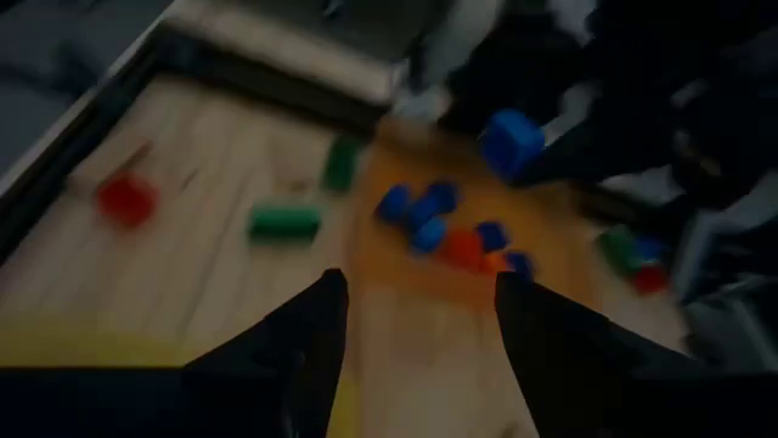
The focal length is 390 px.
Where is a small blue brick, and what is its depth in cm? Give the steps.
Pixel: (495, 241)
Edges: (487, 221), (498, 250)
Span in pixels = √((498 - 487)² + (250 - 221)²) = 31 px
Real span ≈ 3.6 cm
Distance = focal length · real span / span in pixels = 390 · 3.6 / 31 = 45.3 cm
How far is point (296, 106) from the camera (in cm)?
47.6
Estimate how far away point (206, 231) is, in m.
0.35
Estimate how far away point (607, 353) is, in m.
0.06
